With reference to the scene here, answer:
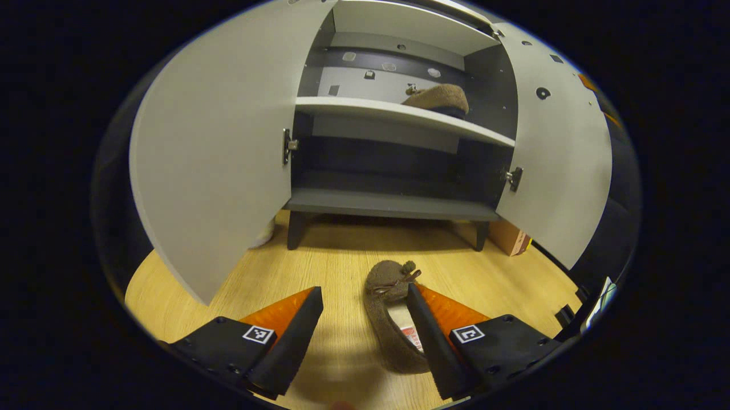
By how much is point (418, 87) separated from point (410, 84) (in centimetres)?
3.0

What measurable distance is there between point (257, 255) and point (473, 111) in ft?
2.562

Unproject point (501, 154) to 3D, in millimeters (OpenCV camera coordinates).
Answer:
(351, -157, 349)

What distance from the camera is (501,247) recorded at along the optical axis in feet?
1.401

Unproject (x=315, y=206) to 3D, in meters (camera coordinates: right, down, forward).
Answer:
(-0.087, -0.002, 0.313)

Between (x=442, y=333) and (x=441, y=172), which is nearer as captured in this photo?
(x=442, y=333)

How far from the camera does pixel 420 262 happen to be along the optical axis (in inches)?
14.76

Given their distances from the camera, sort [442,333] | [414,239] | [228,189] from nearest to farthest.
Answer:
1. [442,333]
2. [228,189]
3. [414,239]

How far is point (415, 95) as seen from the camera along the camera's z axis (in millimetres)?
333

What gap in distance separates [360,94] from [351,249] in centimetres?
52.8

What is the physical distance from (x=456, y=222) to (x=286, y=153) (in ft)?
1.856

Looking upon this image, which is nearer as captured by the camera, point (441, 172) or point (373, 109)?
point (373, 109)

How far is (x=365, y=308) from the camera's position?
9.94 inches

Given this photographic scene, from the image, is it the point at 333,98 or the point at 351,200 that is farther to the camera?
the point at 351,200

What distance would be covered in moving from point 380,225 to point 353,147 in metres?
0.292

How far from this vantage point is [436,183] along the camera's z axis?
0.564 metres

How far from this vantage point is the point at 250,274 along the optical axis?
28.0 cm

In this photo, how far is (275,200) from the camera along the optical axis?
25.2 centimetres

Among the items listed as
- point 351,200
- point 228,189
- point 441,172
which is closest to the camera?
point 228,189

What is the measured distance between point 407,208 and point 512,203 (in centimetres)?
25.1

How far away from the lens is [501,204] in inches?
13.63

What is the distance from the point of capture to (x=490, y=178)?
15.83 inches

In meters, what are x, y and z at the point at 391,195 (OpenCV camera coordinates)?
(0.061, -0.031, 0.403)
